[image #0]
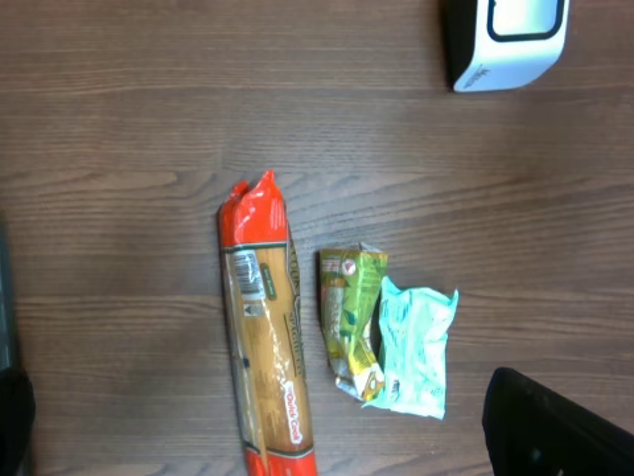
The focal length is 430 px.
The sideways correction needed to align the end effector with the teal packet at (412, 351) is 15.2 cm right.
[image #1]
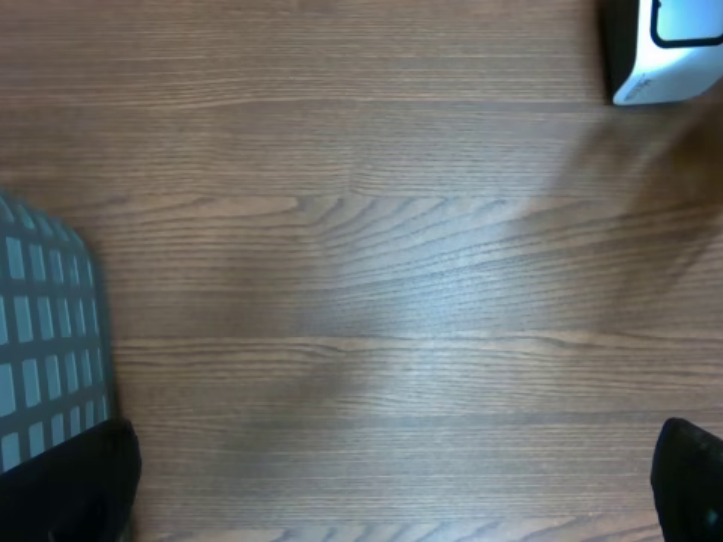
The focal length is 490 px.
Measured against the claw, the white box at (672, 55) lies right.
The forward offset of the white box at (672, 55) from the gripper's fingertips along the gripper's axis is 36.6 cm.
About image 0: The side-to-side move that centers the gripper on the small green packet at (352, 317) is 8.6 cm right.
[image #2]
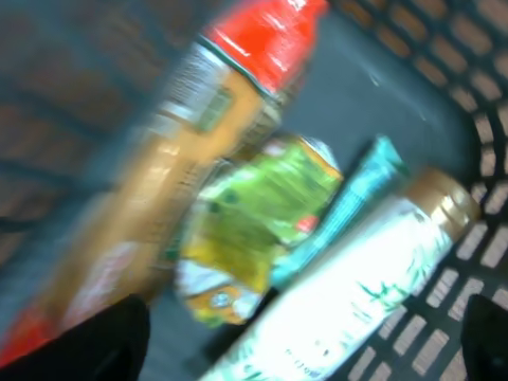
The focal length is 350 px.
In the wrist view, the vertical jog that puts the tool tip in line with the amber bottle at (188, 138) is 1.4 cm up.
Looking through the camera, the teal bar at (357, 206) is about 23.8 cm away.
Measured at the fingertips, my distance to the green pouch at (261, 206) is 12.9 cm.
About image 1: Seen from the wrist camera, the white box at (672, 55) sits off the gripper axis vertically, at 5.8 cm up.
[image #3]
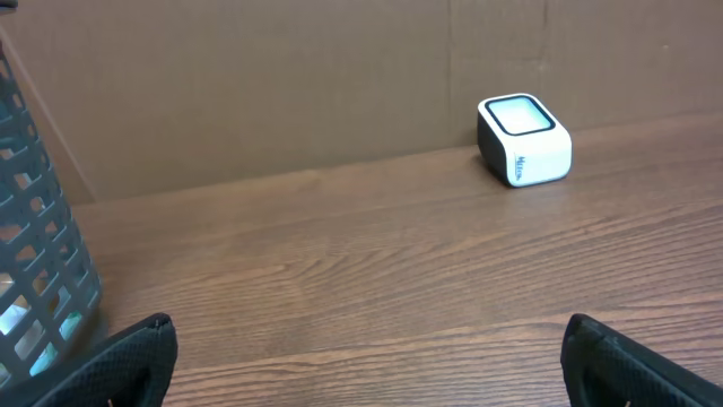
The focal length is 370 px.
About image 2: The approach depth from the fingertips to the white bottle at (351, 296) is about 8.6 cm.
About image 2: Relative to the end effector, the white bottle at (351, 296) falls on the right.
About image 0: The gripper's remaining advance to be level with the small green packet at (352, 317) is 23.4 cm.
